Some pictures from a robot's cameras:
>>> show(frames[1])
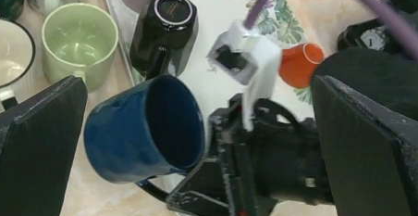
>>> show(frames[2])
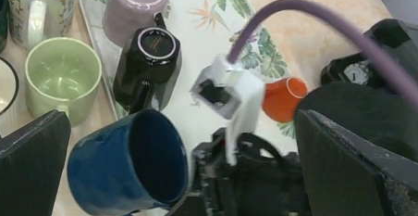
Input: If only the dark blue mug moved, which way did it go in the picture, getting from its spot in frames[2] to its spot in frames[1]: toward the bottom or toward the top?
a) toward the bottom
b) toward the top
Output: b
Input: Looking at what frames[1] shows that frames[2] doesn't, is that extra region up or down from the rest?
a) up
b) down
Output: b
